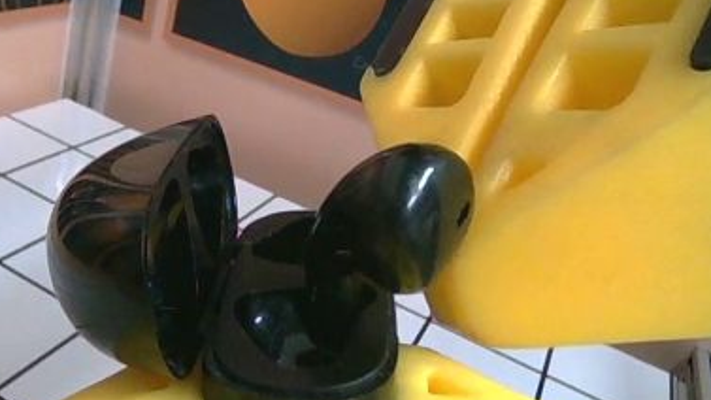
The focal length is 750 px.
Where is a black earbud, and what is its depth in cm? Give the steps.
Location: (395, 216)
Opposite edges: (384, 288), (398, 146)
Size in the image = √((398 - 384)² + (288 - 146)²) = 143 px
Physical size ≈ 1.5 cm
Distance from the camera = focal length · physical size / size in the image = 750 · 1.5 / 143 = 7.9 cm
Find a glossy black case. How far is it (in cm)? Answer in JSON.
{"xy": [142, 255], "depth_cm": 8.1}
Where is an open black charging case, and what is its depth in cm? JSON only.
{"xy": [272, 357], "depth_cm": 8.4}
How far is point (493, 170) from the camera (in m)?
0.088
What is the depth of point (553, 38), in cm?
9.7
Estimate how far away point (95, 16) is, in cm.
89.7
